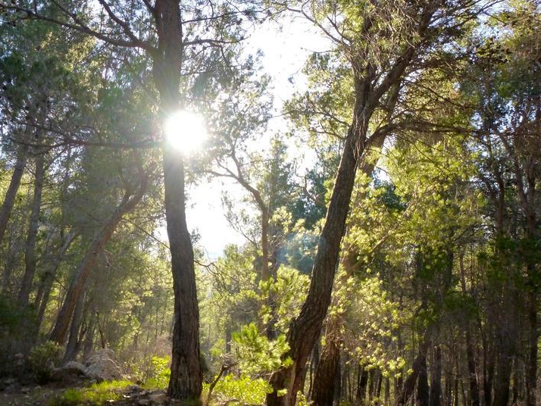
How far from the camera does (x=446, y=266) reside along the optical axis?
16963 millimetres

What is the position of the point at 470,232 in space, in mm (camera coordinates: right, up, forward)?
(6554, -974, 16084)

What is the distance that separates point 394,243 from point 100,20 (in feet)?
19.9

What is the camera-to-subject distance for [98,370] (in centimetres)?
771

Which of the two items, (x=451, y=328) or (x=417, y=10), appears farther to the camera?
(x=451, y=328)

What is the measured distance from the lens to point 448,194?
36.0ft

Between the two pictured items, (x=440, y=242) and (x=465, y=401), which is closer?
(x=440, y=242)

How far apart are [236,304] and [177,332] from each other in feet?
22.2

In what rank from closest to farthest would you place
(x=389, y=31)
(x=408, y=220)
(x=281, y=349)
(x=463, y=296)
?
(x=281, y=349) < (x=389, y=31) < (x=408, y=220) < (x=463, y=296)

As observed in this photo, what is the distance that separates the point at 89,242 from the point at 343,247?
12540mm

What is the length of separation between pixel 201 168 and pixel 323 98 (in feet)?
11.7

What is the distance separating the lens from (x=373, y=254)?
27.4 feet

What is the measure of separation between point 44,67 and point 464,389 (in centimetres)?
2551

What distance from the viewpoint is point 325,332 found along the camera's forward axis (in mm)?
8008

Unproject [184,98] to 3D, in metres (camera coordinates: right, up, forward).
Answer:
(-1.59, 1.92, 8.86)

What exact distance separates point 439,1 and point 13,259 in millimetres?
18721

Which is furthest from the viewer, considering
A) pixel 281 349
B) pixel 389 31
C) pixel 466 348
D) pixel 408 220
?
pixel 466 348

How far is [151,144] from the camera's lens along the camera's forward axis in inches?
259

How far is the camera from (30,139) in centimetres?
636

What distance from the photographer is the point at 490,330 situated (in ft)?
57.3

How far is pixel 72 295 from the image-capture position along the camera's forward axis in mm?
11317

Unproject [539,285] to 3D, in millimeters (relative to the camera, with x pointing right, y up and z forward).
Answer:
(7558, -2310, 13920)

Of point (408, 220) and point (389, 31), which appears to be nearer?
point (389, 31)
